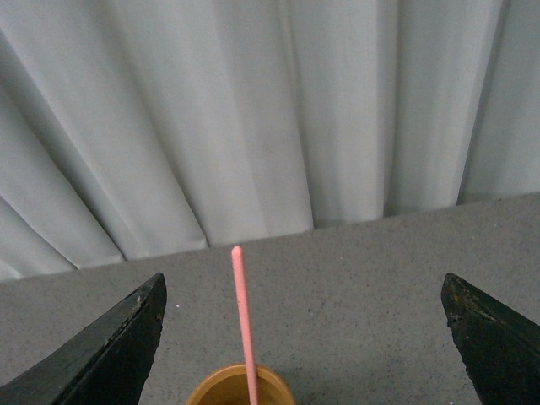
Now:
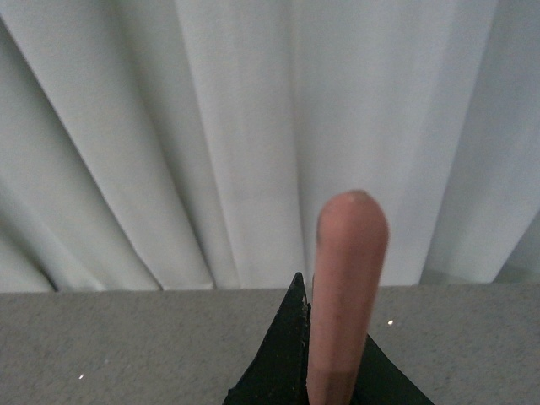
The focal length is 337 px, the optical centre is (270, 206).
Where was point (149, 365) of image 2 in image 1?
[53, 333]
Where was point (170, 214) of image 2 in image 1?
[49, 182]
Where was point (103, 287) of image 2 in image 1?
[21, 275]
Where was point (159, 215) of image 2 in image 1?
[37, 183]
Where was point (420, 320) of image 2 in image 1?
[306, 260]
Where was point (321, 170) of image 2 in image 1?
[175, 123]
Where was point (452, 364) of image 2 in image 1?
[329, 292]
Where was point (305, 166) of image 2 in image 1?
[160, 122]
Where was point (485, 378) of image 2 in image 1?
[357, 299]
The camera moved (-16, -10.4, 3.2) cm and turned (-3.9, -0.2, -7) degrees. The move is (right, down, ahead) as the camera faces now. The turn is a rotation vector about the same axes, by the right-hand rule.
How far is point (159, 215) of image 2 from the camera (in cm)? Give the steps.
Match in image 1: (37, 183)
Lens distortion: small
Corrected for the turn = (37, 183) rotated by (3.9, 0.2, 7) degrees = (42, 131)
Shift in x = 42 − 159 = -117 px
Pixels from centre = 42 − 270 = -228 px
Depth = (focal length × move right − pixels from centre × move ahead) ÷ shift = (337 × (-16) − (-228) × 3.2) ÷ (-117) = (-5392 − (-729.6)) ÷ (-117) = -4662.4 ÷ (-117) = 39.8 cm
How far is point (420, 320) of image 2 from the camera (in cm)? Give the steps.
Match in image 1: (306, 260)
Lens distortion: small
Corrected for the turn = (306, 260) rotated by (3.9, 0.2, 7) degrees = (301, 241)
Shift in x = 301 − 420 = -119 px
Pixels from centre = 301 − 270 = 31 px
Depth = (focal length × move right − pixels from centre × move ahead) ÷ shift = (337 × (-16) − 31 × 3.2) ÷ (-119) = (-5392 − 99.2) ÷ (-119) = -5491.2 ÷ (-119) = 46.1 cm
